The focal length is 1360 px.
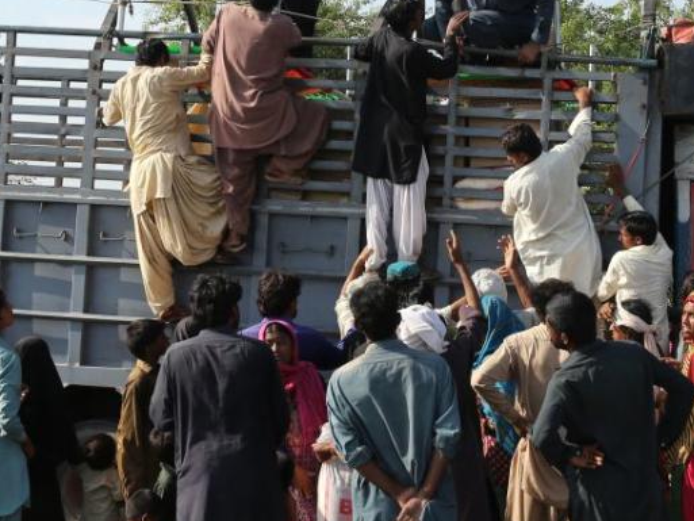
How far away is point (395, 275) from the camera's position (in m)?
6.16

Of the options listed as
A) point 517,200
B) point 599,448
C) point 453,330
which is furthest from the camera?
point 517,200

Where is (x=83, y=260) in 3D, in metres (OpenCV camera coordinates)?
(-1.43, 0.00, 7.38)

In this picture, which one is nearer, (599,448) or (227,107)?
(599,448)

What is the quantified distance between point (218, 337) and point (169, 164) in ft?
6.83

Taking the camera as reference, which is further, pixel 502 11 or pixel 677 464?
pixel 502 11

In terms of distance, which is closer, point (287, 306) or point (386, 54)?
point (287, 306)

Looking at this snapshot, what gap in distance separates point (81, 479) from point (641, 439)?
310cm

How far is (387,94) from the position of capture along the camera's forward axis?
7097 millimetres

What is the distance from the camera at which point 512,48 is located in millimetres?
7534

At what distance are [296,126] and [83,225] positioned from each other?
1.29 metres

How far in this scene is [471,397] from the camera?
5363mm

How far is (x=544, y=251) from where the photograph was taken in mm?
6884

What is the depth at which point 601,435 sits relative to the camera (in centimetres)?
451

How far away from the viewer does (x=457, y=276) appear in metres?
7.17

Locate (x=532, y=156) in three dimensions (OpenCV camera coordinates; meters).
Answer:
(0.93, -0.52, 6.83)

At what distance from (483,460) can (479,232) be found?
1.95m

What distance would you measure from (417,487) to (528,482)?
115 cm

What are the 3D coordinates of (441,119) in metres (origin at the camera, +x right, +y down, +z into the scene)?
(0.51, -0.75, 7.27)

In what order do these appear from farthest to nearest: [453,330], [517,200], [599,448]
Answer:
1. [517,200]
2. [453,330]
3. [599,448]

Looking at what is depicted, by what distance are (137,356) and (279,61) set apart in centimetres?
192

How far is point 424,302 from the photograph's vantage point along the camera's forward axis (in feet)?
19.6

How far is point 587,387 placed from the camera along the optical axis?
14.8 feet
